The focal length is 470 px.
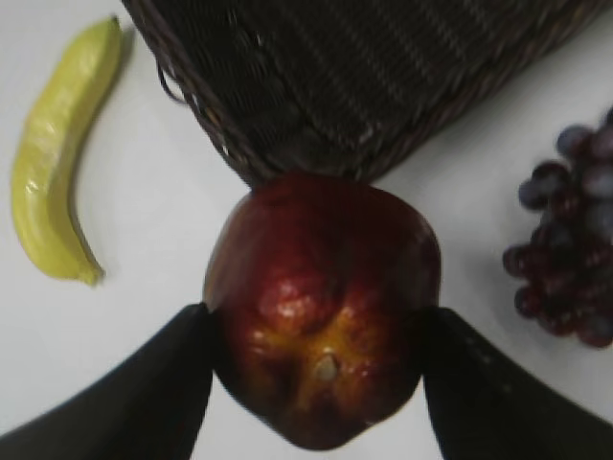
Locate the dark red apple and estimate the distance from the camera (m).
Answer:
(321, 302), 0.105 m

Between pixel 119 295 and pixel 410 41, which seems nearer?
pixel 410 41

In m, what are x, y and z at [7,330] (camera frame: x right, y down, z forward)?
(-0.237, 0.091, 0.376)

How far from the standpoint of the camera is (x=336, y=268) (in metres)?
0.108

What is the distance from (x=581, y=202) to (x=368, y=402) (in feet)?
0.607

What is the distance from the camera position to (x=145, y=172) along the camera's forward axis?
1.133 ft

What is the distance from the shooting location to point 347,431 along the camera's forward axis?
0.112 metres

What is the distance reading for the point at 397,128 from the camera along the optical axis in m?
0.214

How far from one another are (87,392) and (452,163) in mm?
264

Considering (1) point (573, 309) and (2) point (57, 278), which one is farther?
(2) point (57, 278)

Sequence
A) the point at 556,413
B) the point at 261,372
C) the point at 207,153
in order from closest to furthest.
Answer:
the point at 556,413
the point at 261,372
the point at 207,153

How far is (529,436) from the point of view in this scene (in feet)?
0.218

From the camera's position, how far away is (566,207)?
24.2 cm

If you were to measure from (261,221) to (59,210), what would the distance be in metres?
0.284

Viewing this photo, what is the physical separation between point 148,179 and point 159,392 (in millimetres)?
280

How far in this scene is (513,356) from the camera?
30.1 centimetres

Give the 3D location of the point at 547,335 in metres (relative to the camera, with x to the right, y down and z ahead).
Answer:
(0.150, 0.076, 0.297)

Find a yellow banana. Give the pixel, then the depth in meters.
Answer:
(57, 172), 0.343 meters

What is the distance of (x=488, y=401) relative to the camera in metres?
0.080
